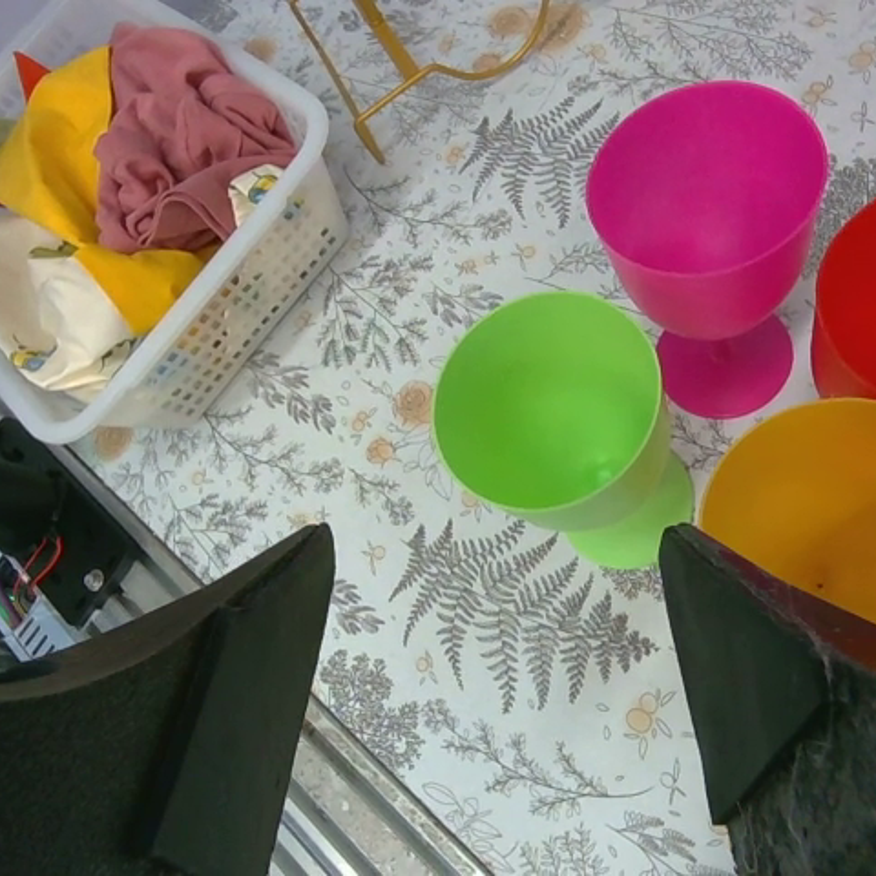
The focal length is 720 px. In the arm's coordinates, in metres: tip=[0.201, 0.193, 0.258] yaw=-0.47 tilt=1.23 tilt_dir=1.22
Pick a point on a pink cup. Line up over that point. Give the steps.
Pink cup: pixel (707, 181)
Where the gripper would land: (664, 632)
Gap right in the image ≈ 0.049 m
Gap up in the image ≈ 0.177 m
Image right, in the arm's axes = (cos(yaw), sin(yaw)) = (cos(-0.47), sin(-0.47)) = (0.892, -0.453)
Image up, in the arm's axes = (-sin(yaw), cos(yaw)) = (0.453, 0.892)
Move = gap right × image right + gap up × image up = 0.049 × (0.892, -0.453) + 0.177 × (0.453, 0.892) = (0.124, 0.136) m
New position = tip + move = (0.201, 0.193) + (0.124, 0.136) = (0.325, 0.329) m
Distance to move = √(0.124² + 0.136²) = 0.184 m
Lined up before the move (within 0.02 m)? 0.184 ≥ 0.02, so no
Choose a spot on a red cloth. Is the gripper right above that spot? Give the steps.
Red cloth: pixel (192, 126)
Where the gripper would land: (664, 632)
Gap right in the image ≈ -0.252 m
Gap up in the image ≈ 0.307 m
Image right, in the arm's axes = (cos(yaw), sin(yaw)) = (cos(-0.47), sin(-0.47)) = (0.892, -0.453)
Image up, in the arm's axes = (-sin(yaw), cos(yaw)) = (0.453, 0.892)
Move = gap right × image right + gap up × image up = -0.252 × (0.892, -0.453) + 0.307 × (0.453, 0.892) = (-0.086, 0.388) m
New position = tip + move = (0.201, 0.193) + (-0.086, 0.388) = (0.115, 0.581) m
Distance to move = √((-0.086)² + 0.388²) = 0.397 m
Lined up (within 0.02 m)? 0.397 ≥ 0.02, so no
